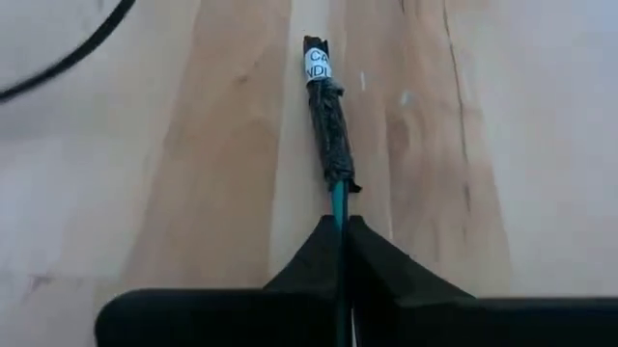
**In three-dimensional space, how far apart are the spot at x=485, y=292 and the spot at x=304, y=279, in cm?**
8.0

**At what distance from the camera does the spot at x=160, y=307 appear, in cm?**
3.4

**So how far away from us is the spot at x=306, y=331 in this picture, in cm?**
3.5

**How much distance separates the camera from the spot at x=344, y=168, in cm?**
11.0

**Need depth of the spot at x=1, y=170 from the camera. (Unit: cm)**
11.1

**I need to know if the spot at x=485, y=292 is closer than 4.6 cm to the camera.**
No.

